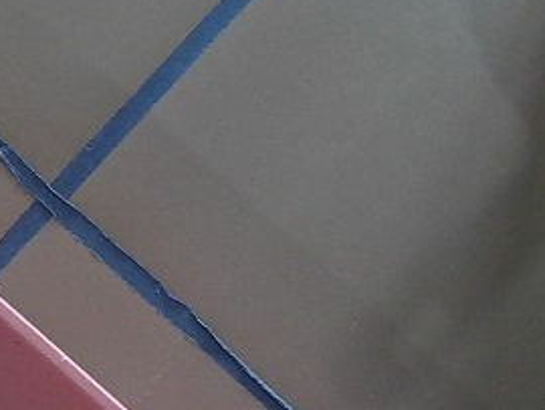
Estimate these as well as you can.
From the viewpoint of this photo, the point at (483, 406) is 40.1 cm away.
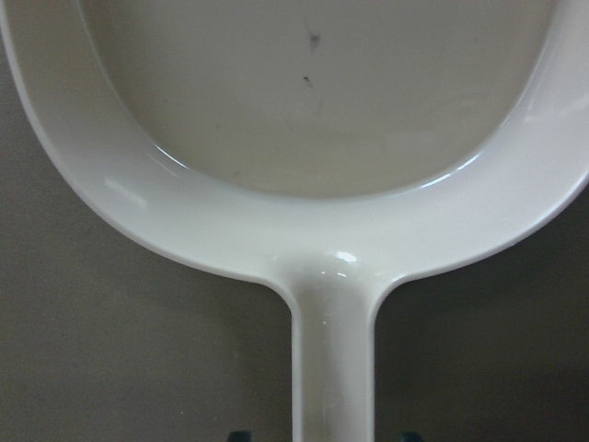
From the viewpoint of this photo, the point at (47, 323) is 20.4 cm away.
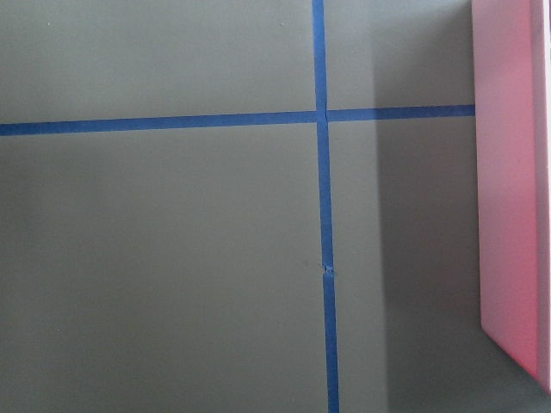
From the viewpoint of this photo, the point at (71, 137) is 34.1 cm away.
